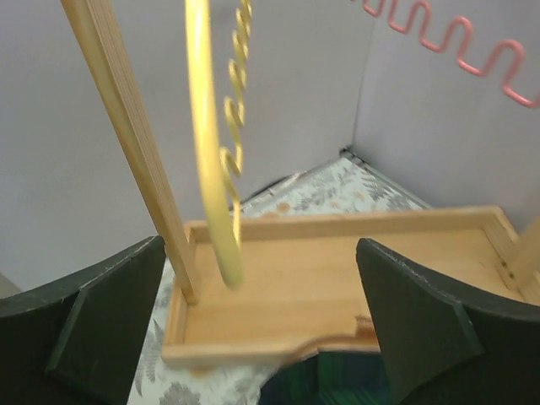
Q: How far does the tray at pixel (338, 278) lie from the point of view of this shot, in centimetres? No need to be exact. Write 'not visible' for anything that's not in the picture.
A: 55 cm
